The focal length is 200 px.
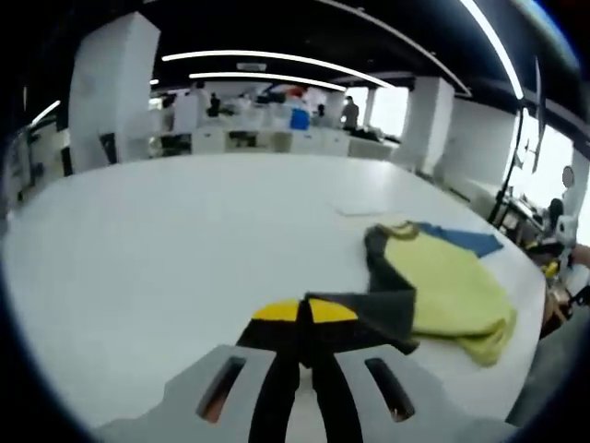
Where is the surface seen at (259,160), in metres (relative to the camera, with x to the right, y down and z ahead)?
(-0.184, -0.242, 0.796)

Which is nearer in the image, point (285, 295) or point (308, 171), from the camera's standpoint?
point (285, 295)

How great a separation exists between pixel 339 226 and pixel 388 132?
5.532 meters

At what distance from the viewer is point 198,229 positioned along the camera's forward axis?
337mm

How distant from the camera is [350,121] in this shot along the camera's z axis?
4.280 metres

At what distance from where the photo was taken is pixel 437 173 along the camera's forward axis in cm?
319.8

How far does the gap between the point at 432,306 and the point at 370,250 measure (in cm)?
15.4

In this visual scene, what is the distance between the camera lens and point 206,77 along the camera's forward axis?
4.488m

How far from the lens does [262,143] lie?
448.5 cm

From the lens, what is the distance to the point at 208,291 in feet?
0.742

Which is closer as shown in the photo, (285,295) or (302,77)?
(285,295)

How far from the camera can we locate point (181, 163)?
2.219ft

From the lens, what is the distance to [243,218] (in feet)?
1.288

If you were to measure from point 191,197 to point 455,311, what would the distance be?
0.608m

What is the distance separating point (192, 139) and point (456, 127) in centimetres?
531.3

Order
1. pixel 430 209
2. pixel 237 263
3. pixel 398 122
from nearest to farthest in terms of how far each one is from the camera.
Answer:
pixel 237 263 → pixel 430 209 → pixel 398 122

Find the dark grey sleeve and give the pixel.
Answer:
(383,300)

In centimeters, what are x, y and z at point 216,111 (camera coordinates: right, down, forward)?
(-237.1, -289.7, 442.5)
